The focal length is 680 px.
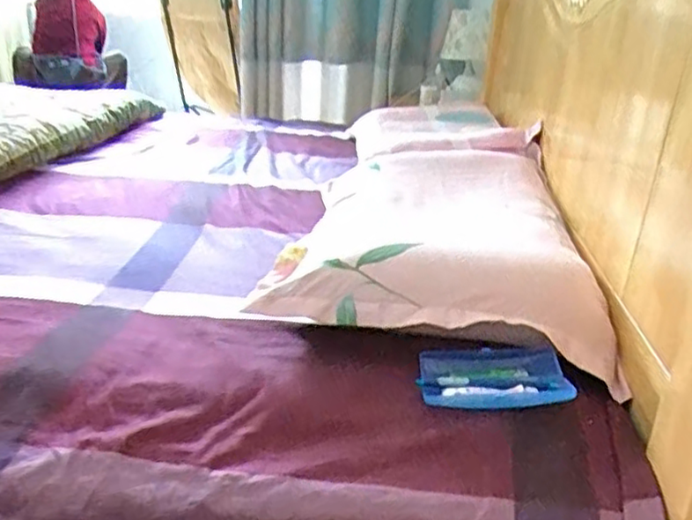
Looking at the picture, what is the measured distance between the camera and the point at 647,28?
86.4 cm

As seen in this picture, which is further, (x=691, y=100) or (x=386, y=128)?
(x=386, y=128)

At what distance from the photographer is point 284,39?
100.17 inches

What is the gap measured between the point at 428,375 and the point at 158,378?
28.9cm

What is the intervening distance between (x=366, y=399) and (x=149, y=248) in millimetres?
521

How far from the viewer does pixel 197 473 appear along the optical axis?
2.035 feet

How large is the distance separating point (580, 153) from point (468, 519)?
0.707 meters

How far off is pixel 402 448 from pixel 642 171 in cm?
45.2

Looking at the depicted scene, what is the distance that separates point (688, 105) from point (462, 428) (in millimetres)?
394

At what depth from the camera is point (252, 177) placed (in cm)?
148.6

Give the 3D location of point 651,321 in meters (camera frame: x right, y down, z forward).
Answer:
(0.319, 0.064, 0.712)

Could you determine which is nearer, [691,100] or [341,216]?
[691,100]

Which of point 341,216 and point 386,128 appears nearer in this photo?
point 341,216

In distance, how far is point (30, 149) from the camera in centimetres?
142.1

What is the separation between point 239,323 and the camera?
85.2 cm

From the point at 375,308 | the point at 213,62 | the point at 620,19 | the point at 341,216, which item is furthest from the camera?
the point at 213,62

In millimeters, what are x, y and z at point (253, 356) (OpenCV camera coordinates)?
(-104, 108, 764)

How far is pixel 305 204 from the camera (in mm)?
1346

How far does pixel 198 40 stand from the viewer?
7.941ft

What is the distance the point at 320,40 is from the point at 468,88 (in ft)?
1.938

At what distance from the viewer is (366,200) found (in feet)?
3.721

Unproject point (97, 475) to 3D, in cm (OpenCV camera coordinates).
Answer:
(-22.3, 19.3, 61.2)

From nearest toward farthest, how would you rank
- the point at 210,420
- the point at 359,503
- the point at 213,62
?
the point at 359,503 → the point at 210,420 → the point at 213,62
